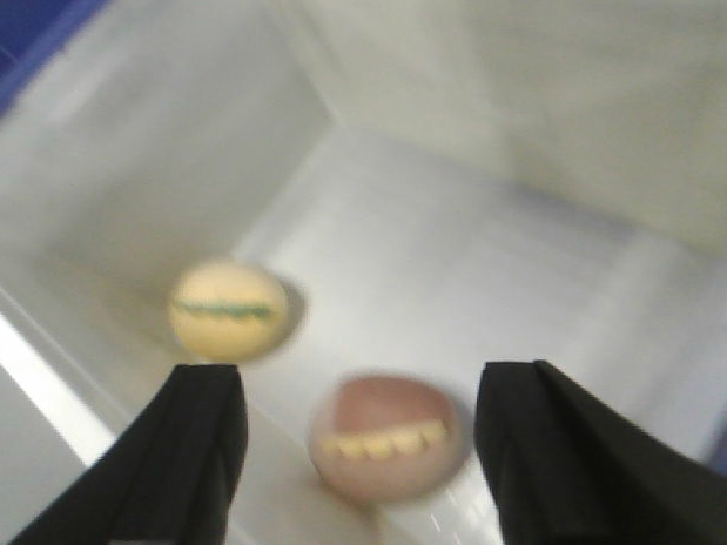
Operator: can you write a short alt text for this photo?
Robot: a blurry view of two small rounded objects, one pale yellow and one reddish-brown, in a pale bin.
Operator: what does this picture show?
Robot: it's a blurry close-up from a gripper with two black fingers, looking into a light-coloured bin with a yellow rounded object with a green stripe and a reddish-brown one with a pale yellow stripe.
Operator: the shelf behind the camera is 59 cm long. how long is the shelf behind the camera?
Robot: 59 cm
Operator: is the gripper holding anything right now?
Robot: no, the dark fingers are open and don't seem to be holding anything.
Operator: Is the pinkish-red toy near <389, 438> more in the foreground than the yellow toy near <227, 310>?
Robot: yes
